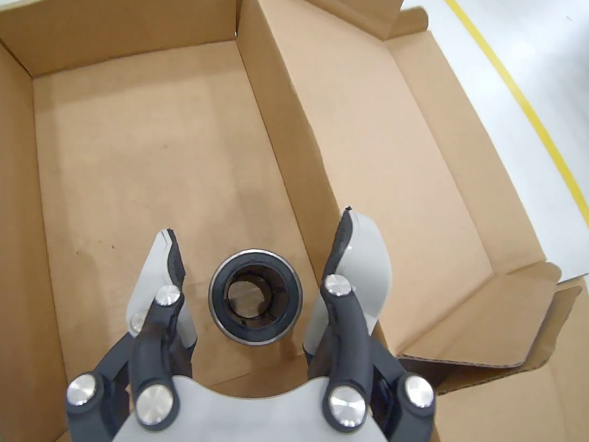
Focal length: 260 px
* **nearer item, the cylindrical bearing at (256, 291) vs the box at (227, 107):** The cylindrical bearing.
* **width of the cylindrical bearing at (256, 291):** 50 mm.
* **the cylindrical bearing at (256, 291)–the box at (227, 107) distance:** 170 mm.
